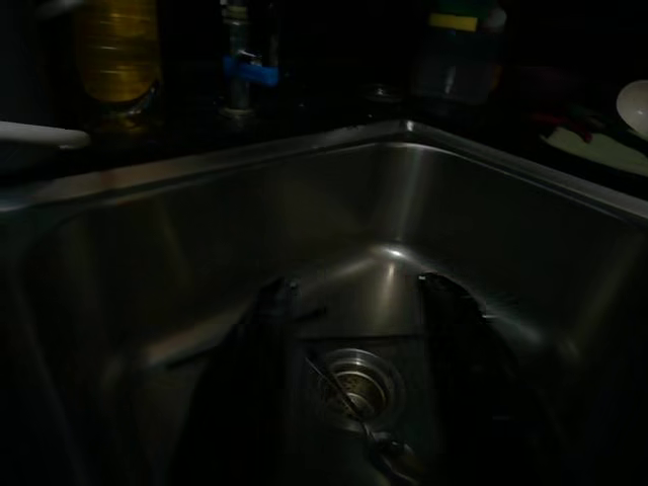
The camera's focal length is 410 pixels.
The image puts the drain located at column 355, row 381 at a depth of 18.0 in.
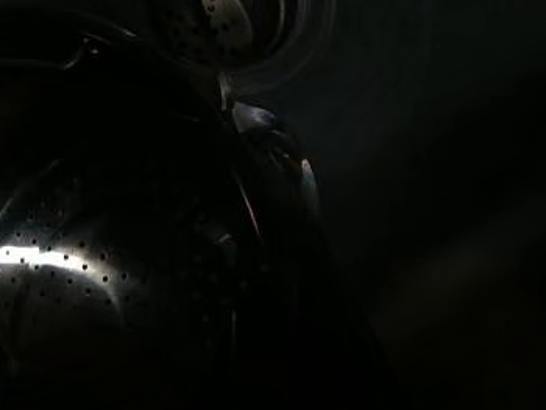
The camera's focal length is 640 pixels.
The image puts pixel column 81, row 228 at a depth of 6.9 in.
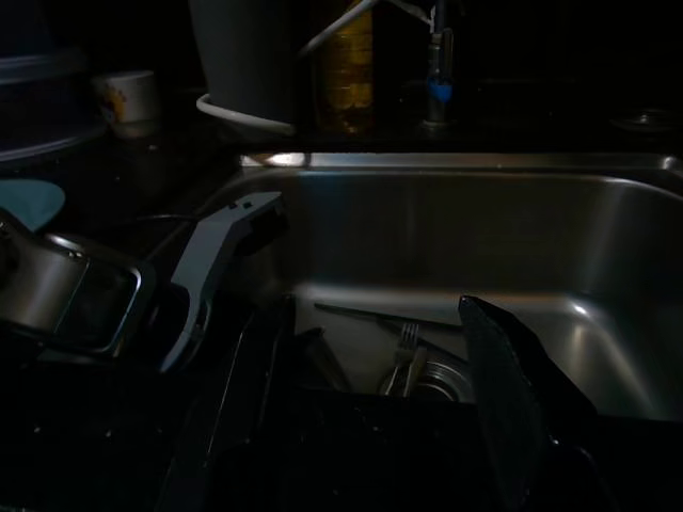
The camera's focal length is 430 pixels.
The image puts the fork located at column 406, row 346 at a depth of 21.1 in.
